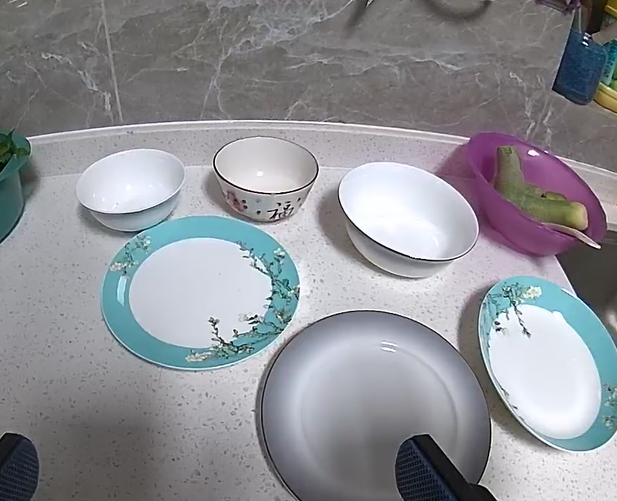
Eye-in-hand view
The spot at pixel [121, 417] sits 31 centimeters from the camera.
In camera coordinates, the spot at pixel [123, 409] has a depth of 31 centimeters.
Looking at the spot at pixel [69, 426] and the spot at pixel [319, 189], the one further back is the spot at pixel [319, 189].
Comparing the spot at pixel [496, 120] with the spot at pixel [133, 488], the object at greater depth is the spot at pixel [496, 120].
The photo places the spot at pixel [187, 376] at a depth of 35 centimeters.
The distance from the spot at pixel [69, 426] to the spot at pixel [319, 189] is 40 centimeters.
